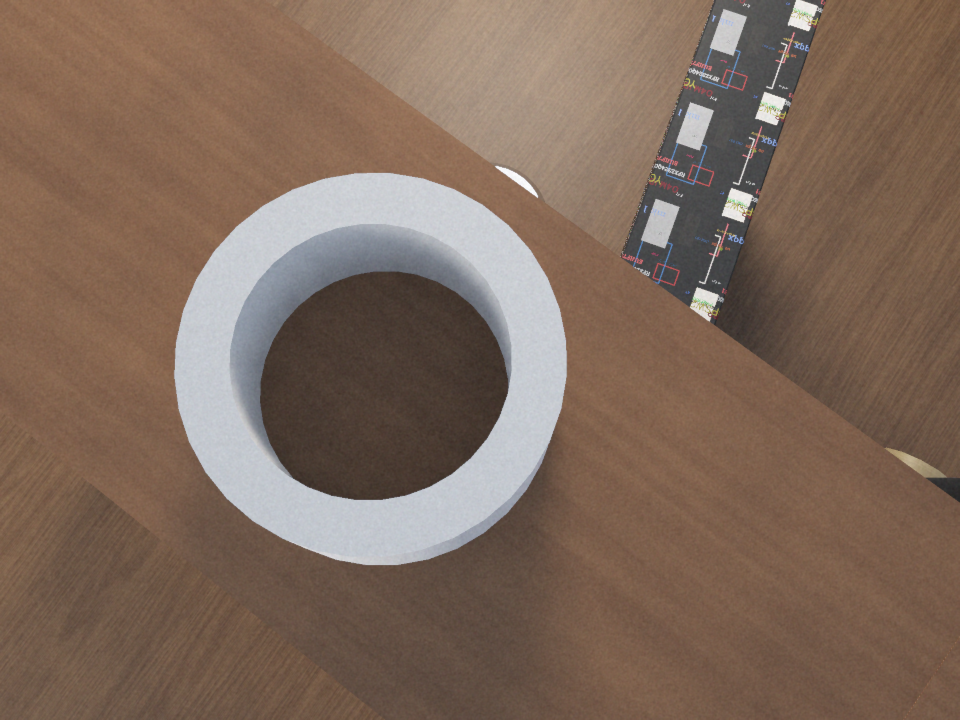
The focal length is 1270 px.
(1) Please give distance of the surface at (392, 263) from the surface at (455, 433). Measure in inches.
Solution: 2.2 inches.
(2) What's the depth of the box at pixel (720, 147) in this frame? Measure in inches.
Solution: 24.7 inches.
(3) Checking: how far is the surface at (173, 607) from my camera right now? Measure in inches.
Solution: 34.1 inches.
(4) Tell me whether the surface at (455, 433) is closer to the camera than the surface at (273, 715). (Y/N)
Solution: Y.
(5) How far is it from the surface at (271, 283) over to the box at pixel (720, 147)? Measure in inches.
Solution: 13.1 inches.
